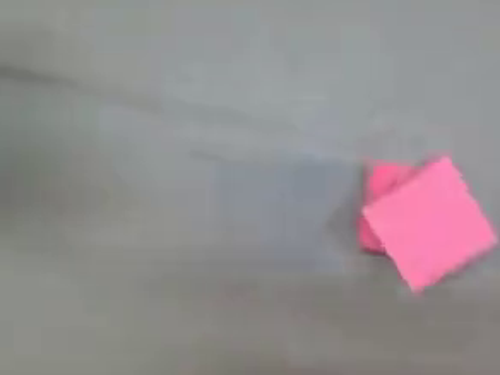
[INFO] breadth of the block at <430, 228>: 62mm
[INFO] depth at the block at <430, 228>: 394mm
